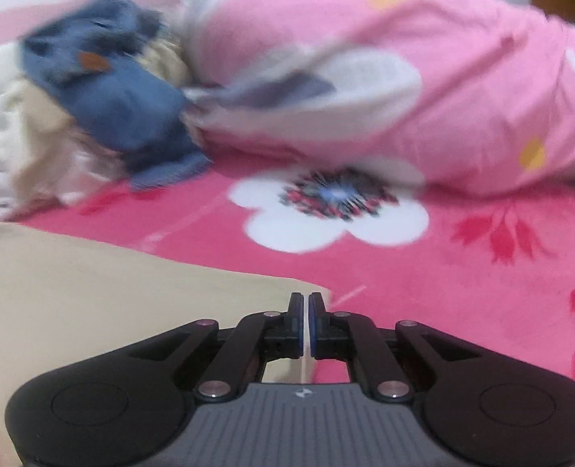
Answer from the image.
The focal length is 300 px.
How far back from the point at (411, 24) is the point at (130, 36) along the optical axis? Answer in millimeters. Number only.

93

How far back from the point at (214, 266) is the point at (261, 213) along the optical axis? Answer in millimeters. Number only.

69

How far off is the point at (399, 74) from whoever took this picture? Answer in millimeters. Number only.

301

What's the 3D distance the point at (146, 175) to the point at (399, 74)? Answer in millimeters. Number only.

384

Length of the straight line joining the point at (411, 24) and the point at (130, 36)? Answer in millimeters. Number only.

455

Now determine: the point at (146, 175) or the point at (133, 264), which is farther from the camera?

point at (146, 175)

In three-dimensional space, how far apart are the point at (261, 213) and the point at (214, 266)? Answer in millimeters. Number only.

96

